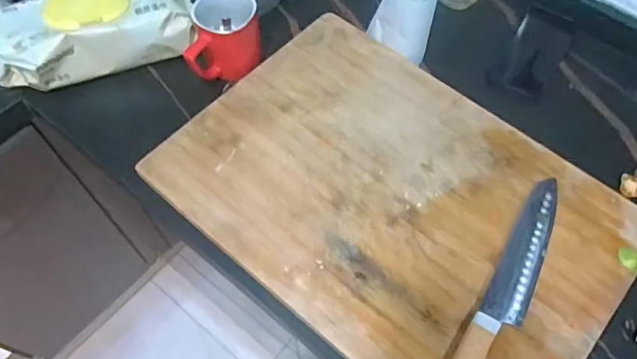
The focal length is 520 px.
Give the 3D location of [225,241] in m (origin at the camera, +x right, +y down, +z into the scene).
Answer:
(-0.097, 0.065, 0.546)

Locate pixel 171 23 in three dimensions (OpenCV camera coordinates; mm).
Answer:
(-180, -190, 653)

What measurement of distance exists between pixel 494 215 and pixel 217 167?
1.030ft

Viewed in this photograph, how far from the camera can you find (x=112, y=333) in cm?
122.4

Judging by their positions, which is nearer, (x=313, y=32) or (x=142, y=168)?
(x=142, y=168)

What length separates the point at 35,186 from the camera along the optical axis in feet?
4.608

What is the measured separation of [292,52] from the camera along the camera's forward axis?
26.76 inches

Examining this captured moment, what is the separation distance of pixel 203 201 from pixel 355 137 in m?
0.190

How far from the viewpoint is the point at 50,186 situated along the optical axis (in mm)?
1425

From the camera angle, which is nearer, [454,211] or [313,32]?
[454,211]

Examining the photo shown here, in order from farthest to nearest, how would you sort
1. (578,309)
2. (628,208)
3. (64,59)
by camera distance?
(64,59)
(628,208)
(578,309)

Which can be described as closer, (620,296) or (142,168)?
(620,296)

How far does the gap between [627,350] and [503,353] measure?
133mm

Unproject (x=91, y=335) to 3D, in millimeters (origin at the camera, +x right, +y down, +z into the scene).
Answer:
(-531, 366, 1214)

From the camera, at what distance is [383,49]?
0.686 metres

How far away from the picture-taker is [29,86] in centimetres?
63.8

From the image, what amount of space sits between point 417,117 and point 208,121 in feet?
0.820

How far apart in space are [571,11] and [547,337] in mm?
462

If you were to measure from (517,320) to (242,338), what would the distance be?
0.865 metres

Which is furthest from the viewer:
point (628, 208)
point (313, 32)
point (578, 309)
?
point (313, 32)

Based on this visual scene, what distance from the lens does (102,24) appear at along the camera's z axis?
0.621 m

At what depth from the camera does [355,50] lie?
682 millimetres

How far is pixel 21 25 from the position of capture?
62.8 centimetres
